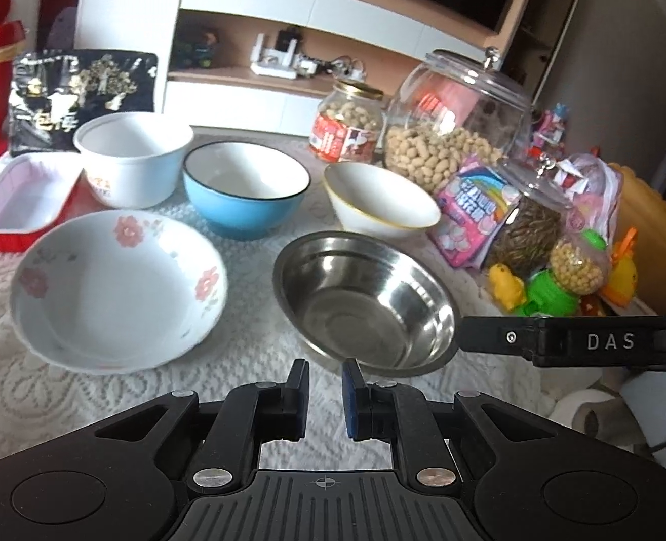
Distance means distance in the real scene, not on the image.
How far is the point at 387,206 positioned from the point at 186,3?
4.704 feet

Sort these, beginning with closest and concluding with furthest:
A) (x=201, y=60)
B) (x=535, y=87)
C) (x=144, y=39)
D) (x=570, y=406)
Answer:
(x=570, y=406) < (x=144, y=39) < (x=201, y=60) < (x=535, y=87)

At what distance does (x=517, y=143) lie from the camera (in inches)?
23.03

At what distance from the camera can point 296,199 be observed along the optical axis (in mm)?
384

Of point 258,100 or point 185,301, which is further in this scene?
point 258,100

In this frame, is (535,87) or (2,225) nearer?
(2,225)

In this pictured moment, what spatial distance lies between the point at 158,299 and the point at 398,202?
341 mm

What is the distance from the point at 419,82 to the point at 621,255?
469 millimetres

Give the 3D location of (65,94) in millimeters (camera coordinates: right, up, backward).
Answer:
(-365, 244, -381)

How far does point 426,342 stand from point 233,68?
1847 mm

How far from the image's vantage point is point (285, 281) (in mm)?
322

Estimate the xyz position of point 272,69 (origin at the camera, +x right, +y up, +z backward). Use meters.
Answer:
(-0.306, 1.031, -1.734)

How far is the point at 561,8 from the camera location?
1695 mm

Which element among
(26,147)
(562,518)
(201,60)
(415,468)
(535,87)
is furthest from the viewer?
(535,87)

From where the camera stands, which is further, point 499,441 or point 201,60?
point 201,60

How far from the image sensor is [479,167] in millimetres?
503

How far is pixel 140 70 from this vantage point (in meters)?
0.410

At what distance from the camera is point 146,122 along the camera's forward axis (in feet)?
1.422

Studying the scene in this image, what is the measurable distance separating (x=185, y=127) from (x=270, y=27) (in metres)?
1.664

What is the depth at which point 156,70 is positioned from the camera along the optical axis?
418 millimetres

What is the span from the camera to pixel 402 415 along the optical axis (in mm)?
86

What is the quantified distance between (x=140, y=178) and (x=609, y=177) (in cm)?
64.6

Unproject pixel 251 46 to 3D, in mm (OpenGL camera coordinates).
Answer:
(-422, 1182, -1713)
